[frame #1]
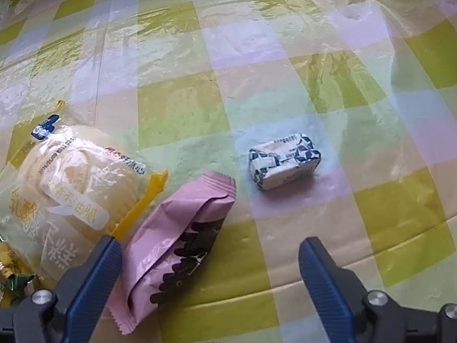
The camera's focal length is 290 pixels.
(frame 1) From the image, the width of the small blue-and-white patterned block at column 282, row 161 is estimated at 0.023 meters.
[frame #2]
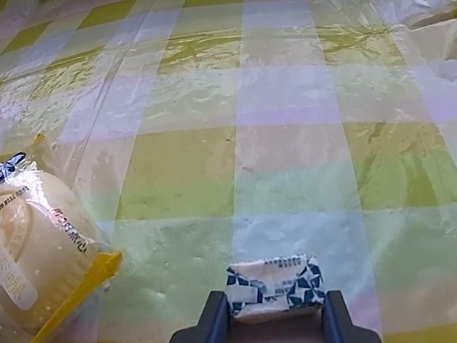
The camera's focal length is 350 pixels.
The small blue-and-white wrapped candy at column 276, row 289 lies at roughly 0.118 meters from the camera.
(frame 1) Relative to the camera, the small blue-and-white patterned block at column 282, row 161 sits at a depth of 0.143 meters.
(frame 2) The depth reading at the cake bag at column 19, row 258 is 0.098 meters.
